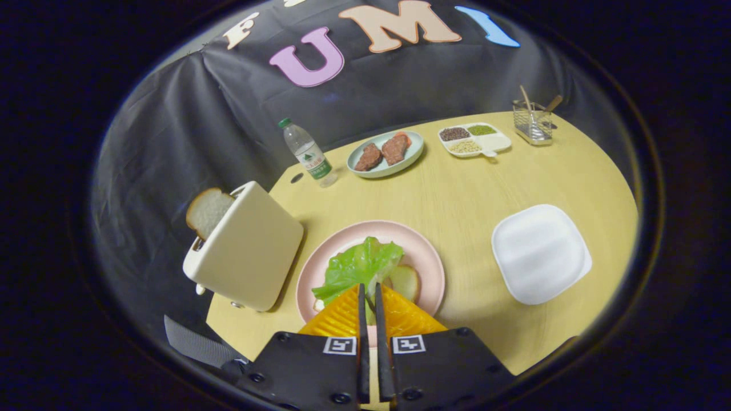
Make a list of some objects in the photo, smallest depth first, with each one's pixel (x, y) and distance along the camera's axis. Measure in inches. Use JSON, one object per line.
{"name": "pink plate", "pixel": [420, 254], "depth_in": 9.1}
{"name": "white toaster", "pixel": [246, 260], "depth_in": 9.3}
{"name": "white divided tray", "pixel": [497, 141], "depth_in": 13.0}
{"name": "plastic water bottle", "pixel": [301, 144], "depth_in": 15.8}
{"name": "cooked meat piece", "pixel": [393, 150], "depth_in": 18.0}
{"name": "cooked meat piece", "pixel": [371, 157], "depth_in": 18.9}

